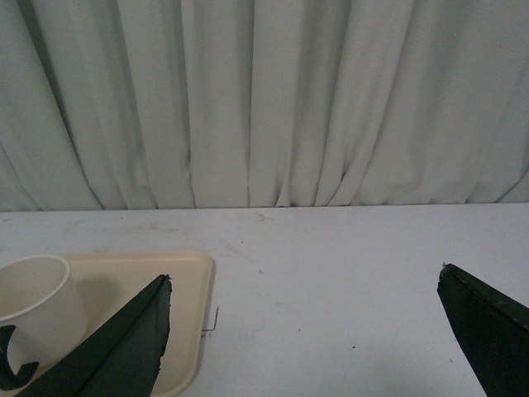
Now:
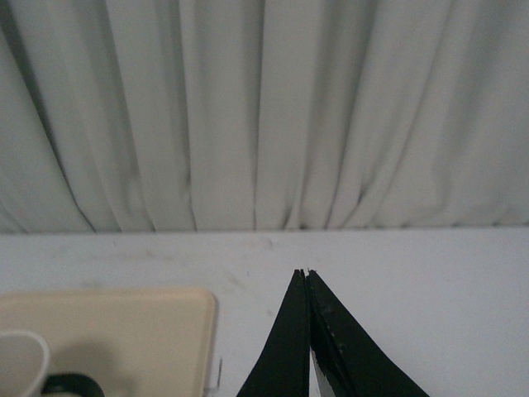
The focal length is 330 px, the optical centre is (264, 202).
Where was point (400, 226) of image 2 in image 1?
[380, 203]
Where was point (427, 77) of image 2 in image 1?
[398, 65]
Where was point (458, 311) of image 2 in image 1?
[426, 270]
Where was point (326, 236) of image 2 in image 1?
[312, 211]
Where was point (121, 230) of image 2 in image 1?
[127, 207]
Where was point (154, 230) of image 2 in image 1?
[157, 207]
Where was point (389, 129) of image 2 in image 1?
[366, 112]
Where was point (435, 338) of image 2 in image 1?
[404, 291]
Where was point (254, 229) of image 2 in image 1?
[248, 206]
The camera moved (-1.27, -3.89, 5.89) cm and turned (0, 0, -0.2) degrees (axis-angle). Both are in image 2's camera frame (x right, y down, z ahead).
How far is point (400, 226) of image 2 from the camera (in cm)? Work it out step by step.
Match in image 1: (380, 203)
Lens distortion: small
With the camera's turn undone = (380, 203) rotated by (0, 0, 0.2) degrees = (380, 203)
Parallax in y = 203 - 226 = -23 px
Pixels from centre = 203 - 202 = 1 px
Depth = (focal length · move down - pixels from centre · move ahead) / parallax = (330 · (-3.89) - 1 · 5.89) / (-23) = (-1283.7 - 5.89) / (-23) = -1289.59 / (-23) = 56.1 cm
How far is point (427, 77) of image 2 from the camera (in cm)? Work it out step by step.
Match in image 1: (398, 65)
Lens distortion: small
With the camera's turn undone = (398, 65) rotated by (0, 0, 0.2) degrees = (398, 65)
Parallax in x = 398 - 427 = -29 px
Pixels from centre = 398 - 264 = 134 px
Depth = (focal length · move right - pixels from centre · move ahead) / parallax = (330 · (-1.27) - 134 · 5.89) / (-29) = (-419.1 - 789.26) / (-29) = -1208.36 / (-29) = 41.7 cm
